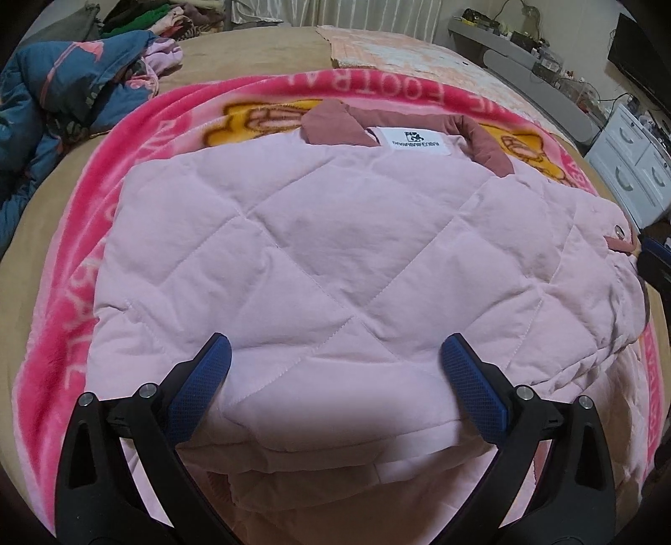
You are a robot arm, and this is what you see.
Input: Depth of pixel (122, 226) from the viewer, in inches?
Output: 4.2 inches.
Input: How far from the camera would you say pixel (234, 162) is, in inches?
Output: 5.3 inches.
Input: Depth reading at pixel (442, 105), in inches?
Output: 13.8 inches.
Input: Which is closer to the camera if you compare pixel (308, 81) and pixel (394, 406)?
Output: Pixel (394, 406).
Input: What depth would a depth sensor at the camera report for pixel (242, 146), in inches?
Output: 5.7 inches.
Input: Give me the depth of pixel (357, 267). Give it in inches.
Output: 4.2 inches.
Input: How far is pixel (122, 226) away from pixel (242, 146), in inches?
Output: 3.5 inches.
